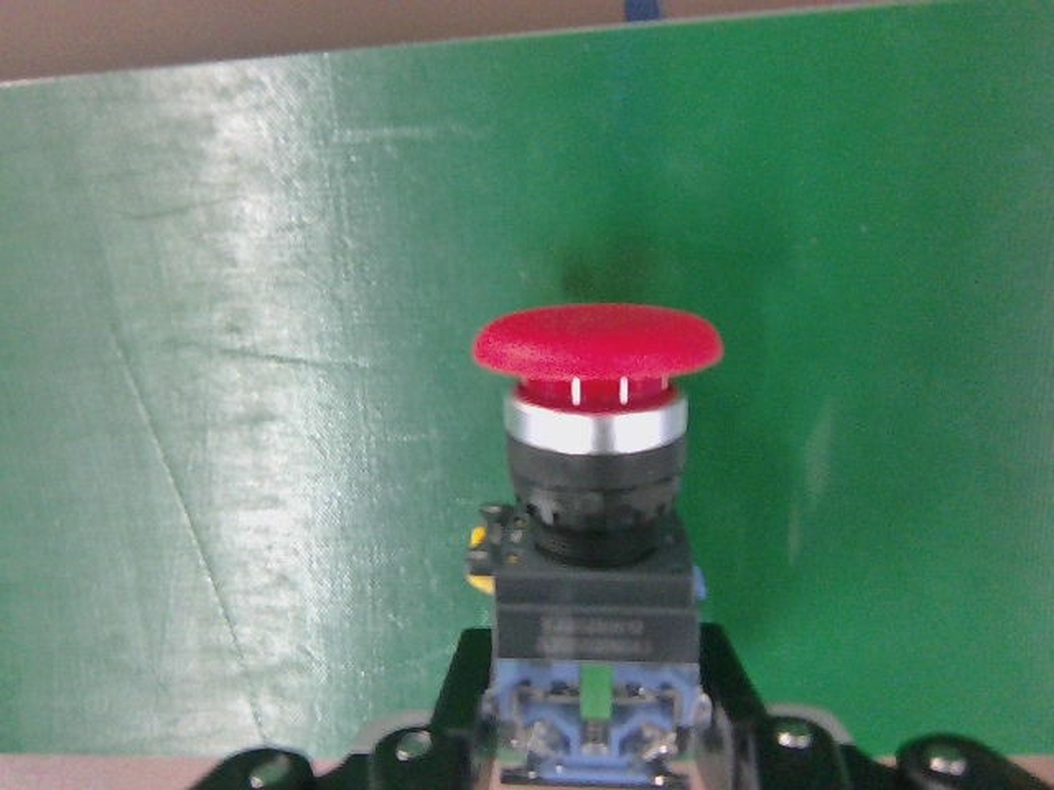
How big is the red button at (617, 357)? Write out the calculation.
Actual size ≈ 3.9 cm
Opposite edges: (475, 357), (720, 357)
Size in the image = 720 - 475 = 245 px
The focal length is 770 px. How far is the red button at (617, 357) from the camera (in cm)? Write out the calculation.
Distance = focal length × actual size / size in the image = 770 × 3.9 / 245 = 12.3 cm
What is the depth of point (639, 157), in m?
0.14
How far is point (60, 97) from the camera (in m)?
0.15
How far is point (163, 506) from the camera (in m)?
0.17
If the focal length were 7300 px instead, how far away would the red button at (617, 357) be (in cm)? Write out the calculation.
Distance = focal length × actual size / size in the image = 7300 × 3.9 / 245 = 116.2 cm
